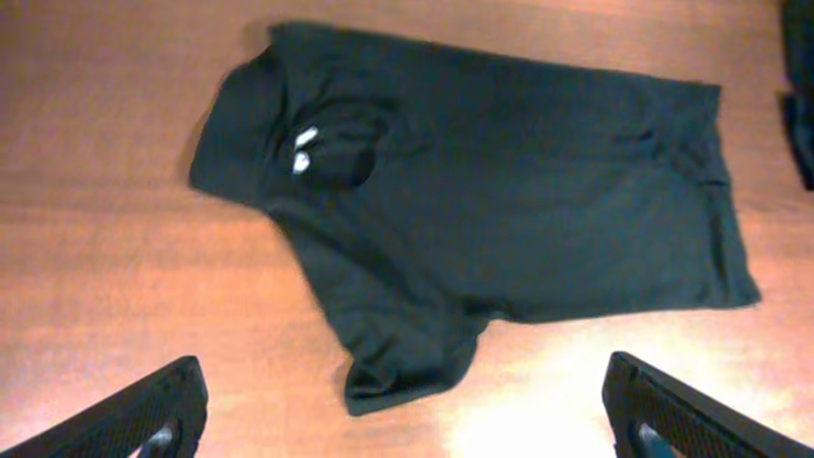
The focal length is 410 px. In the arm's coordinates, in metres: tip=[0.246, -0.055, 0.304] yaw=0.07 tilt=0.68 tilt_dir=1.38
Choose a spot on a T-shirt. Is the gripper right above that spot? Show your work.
T-shirt: at (487, 186)
Spot straight below the gripper: (339, 326)
Offset right in the picture ≈ 0.155 m
Offset up in the picture ≈ 0.151 m
Picture right, in the arm's axes = (cos(yaw), sin(yaw)) = (cos(0.07), sin(0.07)) = (0.998, 0.070)
Picture up, in the arm's axes = (-sin(yaw), cos(yaw)) = (-0.070, 0.998)
Move = offset right * picture right + offset up * picture up = 0.155 * (0.998, 0.070) + 0.151 * (-0.070, 0.998) = (0.144, 0.162) m
Goal = tip + move = (0.246, -0.055) + (0.144, 0.162) = (0.390, 0.107) m
Length of the move = sqrt(0.144^2 + 0.162^2) = 0.217 m
Lined up (within 0.02 m)? 0.217 >= 0.02, so no
